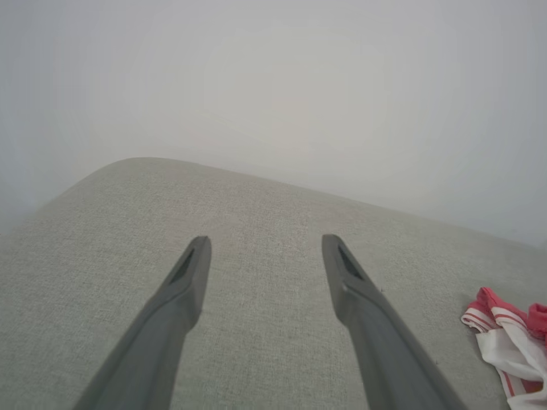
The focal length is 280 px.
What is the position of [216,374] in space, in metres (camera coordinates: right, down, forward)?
(-0.041, 0.123, 0.203)

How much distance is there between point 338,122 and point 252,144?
0.19 m

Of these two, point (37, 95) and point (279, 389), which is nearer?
point (279, 389)

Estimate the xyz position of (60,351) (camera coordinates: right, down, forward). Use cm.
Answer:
(-15.0, 10.3, 19.1)

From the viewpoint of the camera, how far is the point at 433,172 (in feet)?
2.04

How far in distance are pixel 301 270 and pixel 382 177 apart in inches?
16.71

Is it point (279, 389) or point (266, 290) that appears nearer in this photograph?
point (279, 389)

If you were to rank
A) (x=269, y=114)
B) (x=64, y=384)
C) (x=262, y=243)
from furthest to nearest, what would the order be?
(x=269, y=114) → (x=262, y=243) → (x=64, y=384)

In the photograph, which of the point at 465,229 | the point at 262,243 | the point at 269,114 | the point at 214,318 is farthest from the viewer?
the point at 269,114

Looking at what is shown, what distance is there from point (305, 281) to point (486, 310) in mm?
184

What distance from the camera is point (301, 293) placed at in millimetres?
270

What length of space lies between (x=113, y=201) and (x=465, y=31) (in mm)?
628

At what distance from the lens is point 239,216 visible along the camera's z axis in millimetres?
355

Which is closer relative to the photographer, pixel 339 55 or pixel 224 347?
pixel 224 347

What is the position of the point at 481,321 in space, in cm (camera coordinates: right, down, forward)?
(20.3, 11.4, 27.2)

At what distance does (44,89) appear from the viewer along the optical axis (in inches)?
22.68

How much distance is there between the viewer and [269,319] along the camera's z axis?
24.2 centimetres

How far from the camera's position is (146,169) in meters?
0.43

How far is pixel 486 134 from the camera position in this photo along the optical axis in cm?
57.1

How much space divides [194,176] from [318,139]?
0.29 meters

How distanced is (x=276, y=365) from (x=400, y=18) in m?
0.56

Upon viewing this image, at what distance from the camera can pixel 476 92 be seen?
0.53 meters

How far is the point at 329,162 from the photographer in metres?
0.62
